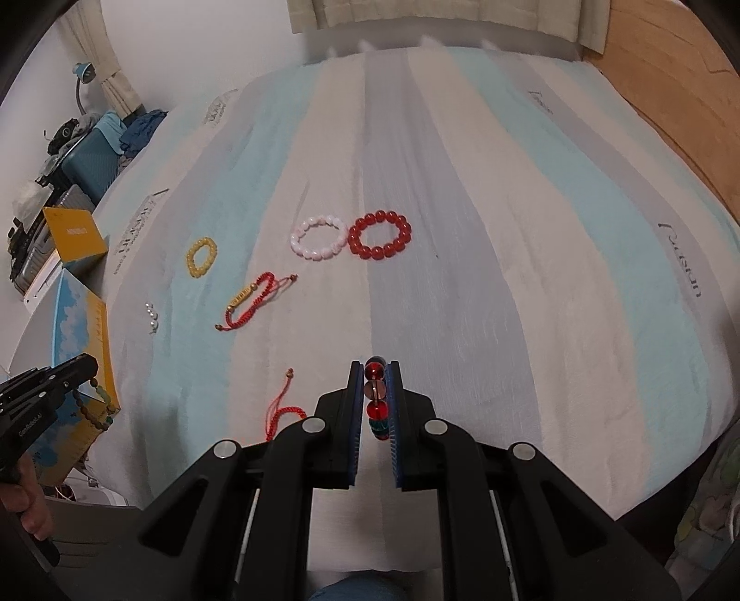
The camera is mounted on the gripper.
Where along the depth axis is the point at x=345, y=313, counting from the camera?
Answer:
~281 mm.
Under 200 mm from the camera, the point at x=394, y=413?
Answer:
Yes.
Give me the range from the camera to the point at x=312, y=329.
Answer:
~276 mm.
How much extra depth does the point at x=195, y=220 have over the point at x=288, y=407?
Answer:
~167 mm.
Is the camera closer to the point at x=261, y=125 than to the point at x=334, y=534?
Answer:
No.
